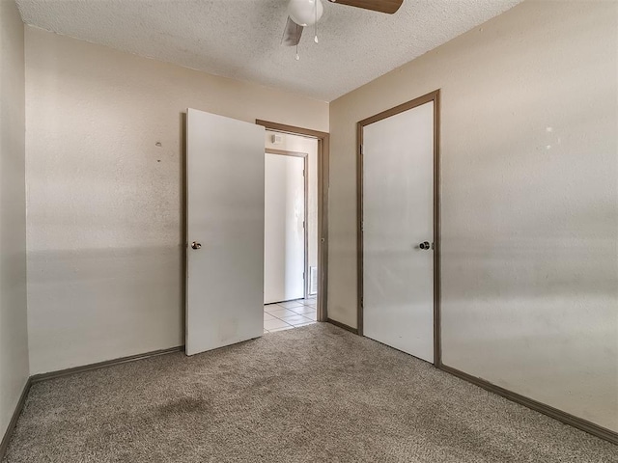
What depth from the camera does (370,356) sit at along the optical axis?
271 centimetres

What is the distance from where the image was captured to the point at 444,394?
211 cm

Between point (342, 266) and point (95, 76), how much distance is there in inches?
105

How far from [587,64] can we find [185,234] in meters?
2.83

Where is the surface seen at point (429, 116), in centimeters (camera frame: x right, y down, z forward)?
(94, -90, 259)

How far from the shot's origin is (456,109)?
7.84 feet

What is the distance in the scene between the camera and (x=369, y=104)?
313 cm

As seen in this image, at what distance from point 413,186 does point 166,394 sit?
2329mm

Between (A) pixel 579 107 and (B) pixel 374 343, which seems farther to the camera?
(B) pixel 374 343

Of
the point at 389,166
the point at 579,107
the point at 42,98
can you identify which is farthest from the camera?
the point at 389,166

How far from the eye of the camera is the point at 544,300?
1.92 meters

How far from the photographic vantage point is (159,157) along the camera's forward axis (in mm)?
2695

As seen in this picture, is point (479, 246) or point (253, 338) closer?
point (479, 246)

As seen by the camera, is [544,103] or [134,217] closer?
[544,103]

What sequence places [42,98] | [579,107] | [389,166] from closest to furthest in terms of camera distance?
[579,107] → [42,98] → [389,166]

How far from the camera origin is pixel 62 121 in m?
2.31

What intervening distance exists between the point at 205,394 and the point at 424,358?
1.66m

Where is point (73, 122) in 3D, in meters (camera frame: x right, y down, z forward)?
(-1.67, -0.77, 2.35)

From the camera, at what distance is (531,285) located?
6.49ft

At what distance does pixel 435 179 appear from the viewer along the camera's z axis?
2521 mm

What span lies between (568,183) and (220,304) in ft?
8.49

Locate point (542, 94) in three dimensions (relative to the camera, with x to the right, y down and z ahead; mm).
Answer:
(1355, -800, 1925)

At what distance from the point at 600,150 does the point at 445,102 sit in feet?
3.45
